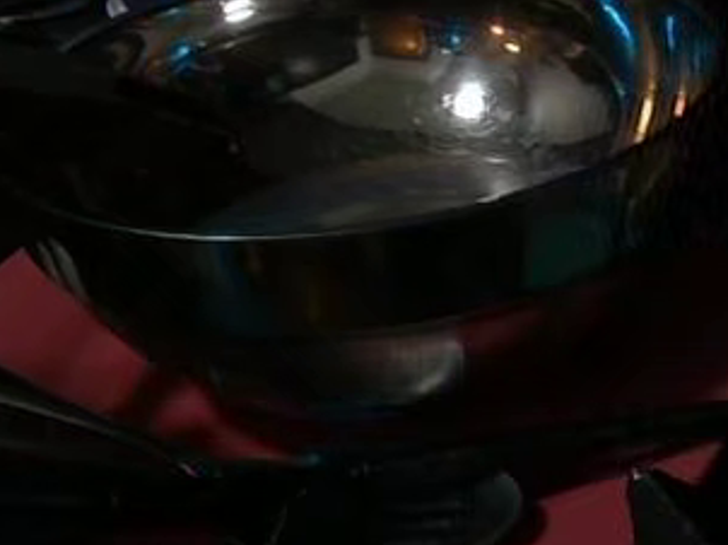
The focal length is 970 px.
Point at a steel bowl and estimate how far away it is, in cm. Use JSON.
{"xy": [461, 136], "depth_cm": 27.7}
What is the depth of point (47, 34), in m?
0.553
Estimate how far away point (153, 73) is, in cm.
26.7
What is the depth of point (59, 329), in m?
0.274
